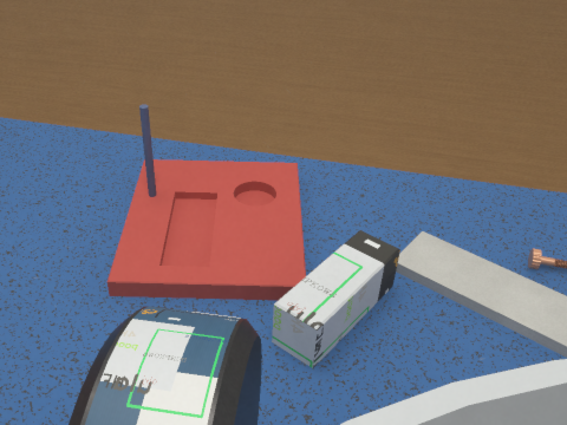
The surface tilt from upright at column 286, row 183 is 90°.
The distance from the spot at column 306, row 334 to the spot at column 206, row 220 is 4 inches.
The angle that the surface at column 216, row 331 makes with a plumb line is 67°.
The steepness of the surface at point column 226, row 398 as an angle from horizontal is 45°.
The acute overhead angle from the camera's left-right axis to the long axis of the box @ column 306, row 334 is 52°.
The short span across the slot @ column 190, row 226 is 1 inch.
